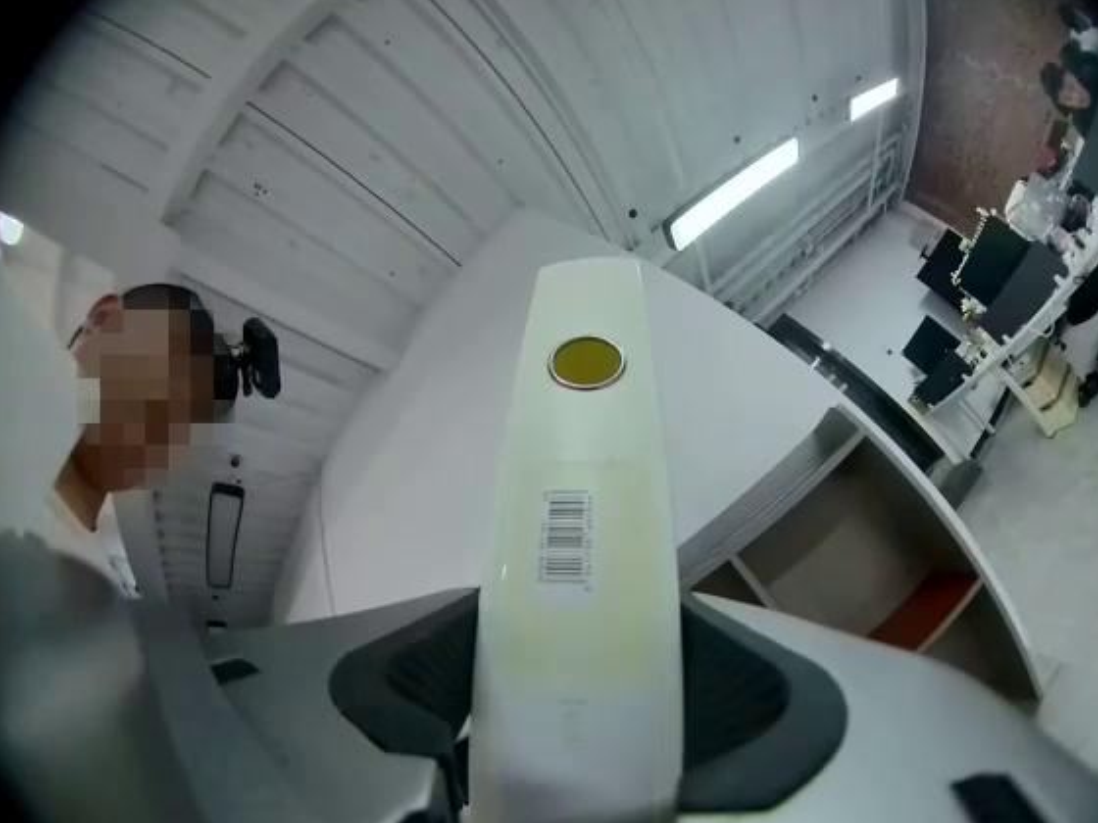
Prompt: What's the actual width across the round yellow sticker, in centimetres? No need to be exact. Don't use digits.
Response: three centimetres

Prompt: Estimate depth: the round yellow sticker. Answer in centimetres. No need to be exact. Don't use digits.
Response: eleven centimetres

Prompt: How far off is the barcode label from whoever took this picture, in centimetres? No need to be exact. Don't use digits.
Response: nine centimetres

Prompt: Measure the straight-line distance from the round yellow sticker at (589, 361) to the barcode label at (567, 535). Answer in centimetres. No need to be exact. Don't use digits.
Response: six centimetres

